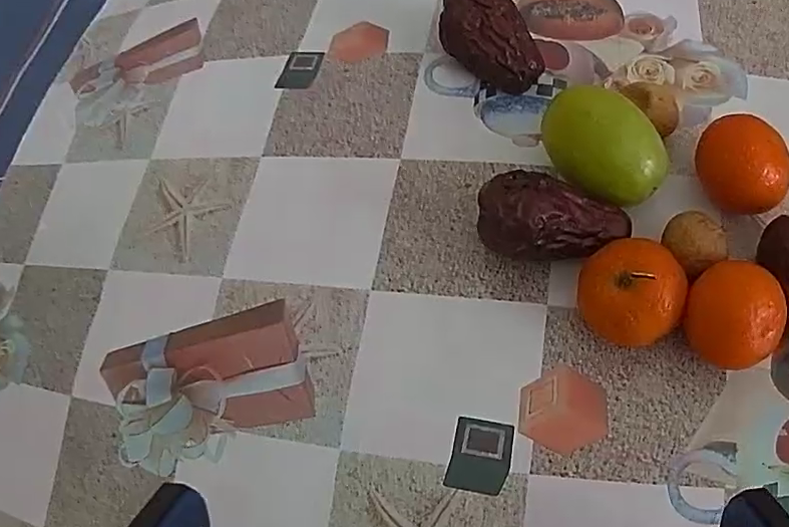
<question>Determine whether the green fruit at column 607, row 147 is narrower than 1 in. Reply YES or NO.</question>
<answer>NO.</answer>
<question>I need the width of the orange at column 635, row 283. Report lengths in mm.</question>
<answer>~36 mm.</answer>
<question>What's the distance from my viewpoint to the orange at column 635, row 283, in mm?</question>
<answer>~189 mm.</answer>
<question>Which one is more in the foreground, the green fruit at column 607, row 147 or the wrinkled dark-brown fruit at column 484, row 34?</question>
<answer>The green fruit.</answer>
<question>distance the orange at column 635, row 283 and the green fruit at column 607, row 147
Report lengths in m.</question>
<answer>~0.053 m.</answer>
